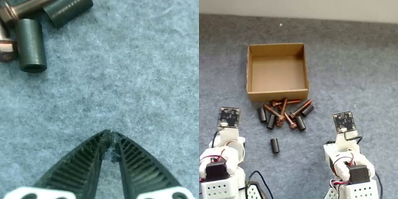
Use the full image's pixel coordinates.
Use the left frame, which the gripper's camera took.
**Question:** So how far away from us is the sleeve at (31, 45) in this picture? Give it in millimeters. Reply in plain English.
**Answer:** Approximately 132 millimetres.

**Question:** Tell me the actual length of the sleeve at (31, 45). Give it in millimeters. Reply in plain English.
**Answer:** About 38 millimetres.

